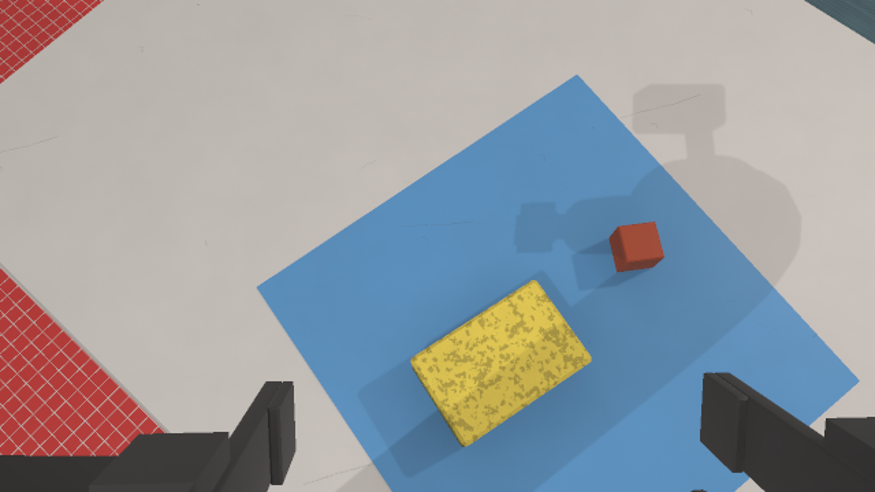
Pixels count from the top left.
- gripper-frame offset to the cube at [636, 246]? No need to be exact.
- 0.11 meters to the right, 0.00 meters up, 0.24 meters forward
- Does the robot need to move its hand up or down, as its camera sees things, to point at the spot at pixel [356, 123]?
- up
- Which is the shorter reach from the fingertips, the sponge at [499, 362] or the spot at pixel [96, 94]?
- the sponge at [499, 362]
